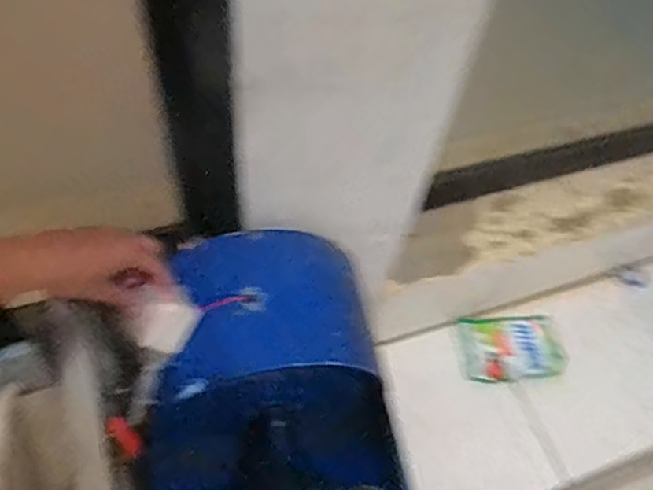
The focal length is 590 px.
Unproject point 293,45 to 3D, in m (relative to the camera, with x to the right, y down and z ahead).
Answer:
(-0.031, -0.183, 0.549)

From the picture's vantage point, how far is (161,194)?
2.571ft

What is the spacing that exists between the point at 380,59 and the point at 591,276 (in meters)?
1.099

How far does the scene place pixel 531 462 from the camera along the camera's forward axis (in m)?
1.176

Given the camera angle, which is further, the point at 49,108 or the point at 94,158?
the point at 94,158

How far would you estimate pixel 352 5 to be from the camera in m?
0.544

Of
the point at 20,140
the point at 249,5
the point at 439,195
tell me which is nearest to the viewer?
the point at 249,5

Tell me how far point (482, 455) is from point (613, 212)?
1.927 feet

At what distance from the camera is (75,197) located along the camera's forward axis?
2.328ft

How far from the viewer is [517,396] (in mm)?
1268

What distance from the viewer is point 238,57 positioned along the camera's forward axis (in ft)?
1.767

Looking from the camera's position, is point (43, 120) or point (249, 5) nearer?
point (249, 5)

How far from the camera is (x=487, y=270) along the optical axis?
49.51 inches

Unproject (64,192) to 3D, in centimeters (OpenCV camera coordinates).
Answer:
(-30.7, -6.2, 69.6)

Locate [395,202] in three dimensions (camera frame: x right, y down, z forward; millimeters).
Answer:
(94, -58, 813)

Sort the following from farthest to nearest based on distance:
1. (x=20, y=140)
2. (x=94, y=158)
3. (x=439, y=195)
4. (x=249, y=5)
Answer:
(x=439, y=195), (x=94, y=158), (x=20, y=140), (x=249, y=5)

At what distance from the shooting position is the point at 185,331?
66.7 centimetres

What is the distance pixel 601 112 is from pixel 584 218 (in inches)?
8.75

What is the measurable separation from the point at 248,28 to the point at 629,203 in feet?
3.490

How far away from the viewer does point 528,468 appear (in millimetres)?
1168

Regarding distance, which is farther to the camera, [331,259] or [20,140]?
[331,259]

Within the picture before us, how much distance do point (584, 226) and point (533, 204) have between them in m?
0.116

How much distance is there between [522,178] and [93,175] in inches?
35.38
